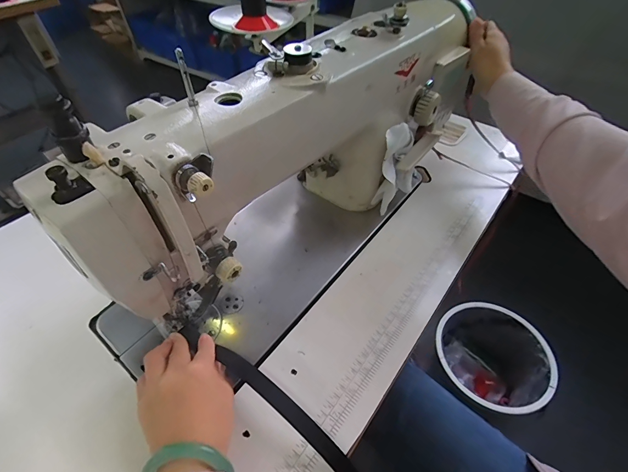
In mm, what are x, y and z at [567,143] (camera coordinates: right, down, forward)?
(273, -100, 360)

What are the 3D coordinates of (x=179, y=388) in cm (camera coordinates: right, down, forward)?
(-10.7, 12.2, 27.3)

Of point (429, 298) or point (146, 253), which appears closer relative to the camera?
point (146, 253)

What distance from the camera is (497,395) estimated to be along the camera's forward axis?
0.912 metres

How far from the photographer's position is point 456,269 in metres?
0.425

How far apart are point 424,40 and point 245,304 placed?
37.4 centimetres

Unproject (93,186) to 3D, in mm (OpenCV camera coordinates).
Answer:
(-130, -29, 197)

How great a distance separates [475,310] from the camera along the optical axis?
3.027 ft

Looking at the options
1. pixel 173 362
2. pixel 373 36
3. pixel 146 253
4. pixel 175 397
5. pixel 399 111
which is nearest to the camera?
pixel 146 253

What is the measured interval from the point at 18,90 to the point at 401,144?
6.540 ft

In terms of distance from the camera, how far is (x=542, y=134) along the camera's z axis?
38.2cm

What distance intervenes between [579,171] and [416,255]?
0.631ft

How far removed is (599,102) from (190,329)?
1.029 metres

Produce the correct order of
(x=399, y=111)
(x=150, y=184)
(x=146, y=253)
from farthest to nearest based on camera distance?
(x=399, y=111)
(x=146, y=253)
(x=150, y=184)

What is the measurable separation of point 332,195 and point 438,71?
0.218 m

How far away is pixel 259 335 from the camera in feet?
1.216

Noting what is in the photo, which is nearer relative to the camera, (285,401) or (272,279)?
(285,401)

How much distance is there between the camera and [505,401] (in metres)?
0.887

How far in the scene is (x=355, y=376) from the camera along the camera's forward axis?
34.1 centimetres

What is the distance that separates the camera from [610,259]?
11.84 inches

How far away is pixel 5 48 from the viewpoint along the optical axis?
1.473m

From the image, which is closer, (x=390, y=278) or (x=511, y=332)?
(x=390, y=278)

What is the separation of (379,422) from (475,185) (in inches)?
15.07
